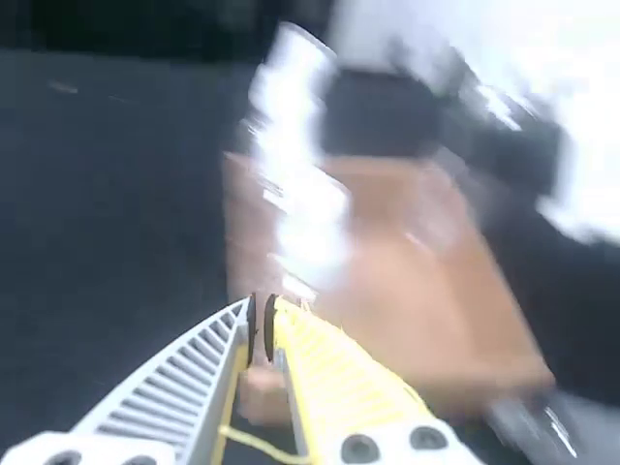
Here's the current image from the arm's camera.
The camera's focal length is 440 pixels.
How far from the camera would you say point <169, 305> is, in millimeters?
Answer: roughly 279 mm
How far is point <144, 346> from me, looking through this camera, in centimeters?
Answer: roughly 26.0 cm
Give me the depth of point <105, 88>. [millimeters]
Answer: roughly 423 mm
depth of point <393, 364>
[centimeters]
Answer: roughly 27.6 cm
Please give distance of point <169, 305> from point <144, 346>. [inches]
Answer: roughly 1.2 in
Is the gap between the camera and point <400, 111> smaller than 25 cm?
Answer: no
